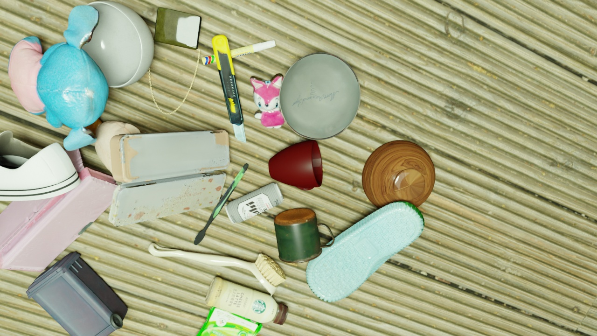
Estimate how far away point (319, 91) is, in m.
0.745
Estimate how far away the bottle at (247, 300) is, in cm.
85.1
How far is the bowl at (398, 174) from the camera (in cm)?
82.4
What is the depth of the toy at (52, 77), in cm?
67.1
